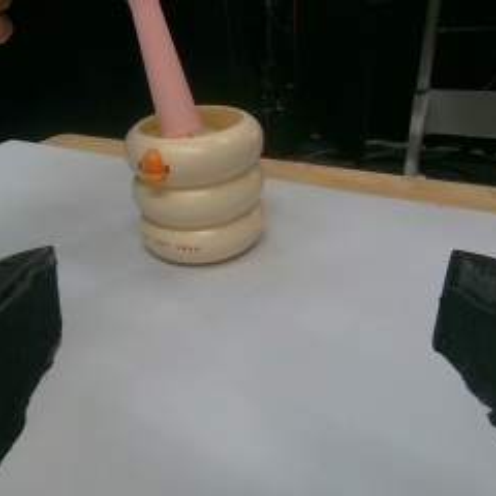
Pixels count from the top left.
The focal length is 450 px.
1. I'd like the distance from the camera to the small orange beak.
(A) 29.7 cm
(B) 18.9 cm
A
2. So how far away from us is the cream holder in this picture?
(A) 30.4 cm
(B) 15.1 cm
A
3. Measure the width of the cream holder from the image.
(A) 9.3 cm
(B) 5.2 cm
A
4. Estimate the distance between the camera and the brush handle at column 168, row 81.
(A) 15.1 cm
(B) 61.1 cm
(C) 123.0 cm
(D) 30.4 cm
D
